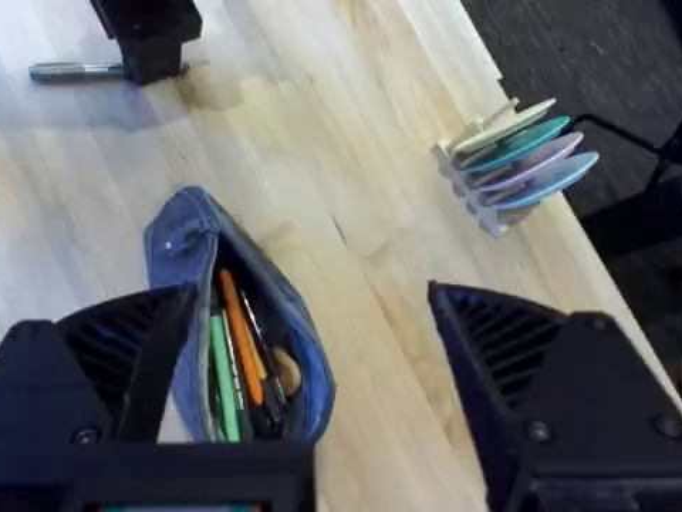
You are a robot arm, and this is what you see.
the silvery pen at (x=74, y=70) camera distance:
18 inches
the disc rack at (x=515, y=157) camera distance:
21 inches
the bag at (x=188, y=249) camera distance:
15 inches
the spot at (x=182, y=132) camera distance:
19 inches
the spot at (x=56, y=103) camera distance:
18 inches
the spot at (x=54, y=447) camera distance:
4 inches
